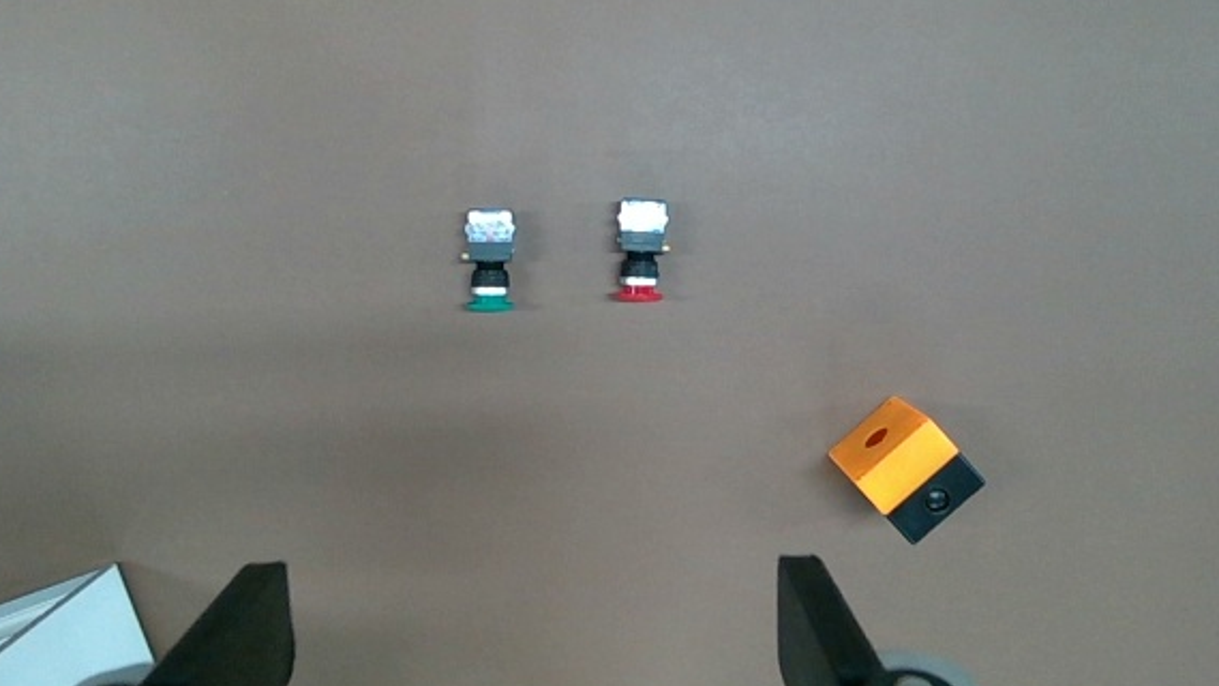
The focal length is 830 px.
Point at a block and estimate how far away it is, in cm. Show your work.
Position in the image: (907, 466)
Edges: (865, 420), (950, 514)
Size in pixels = sqrt((950 - 865)^2 + (514 - 420)^2) = 127 px
Actual size: about 9.0 cm
Distance from the camera = focal length * actual size / size in pixels = 830 * 9.0 / 127 = 58.8 cm
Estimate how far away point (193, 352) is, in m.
0.664
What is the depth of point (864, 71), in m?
0.639
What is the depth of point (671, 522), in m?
0.674
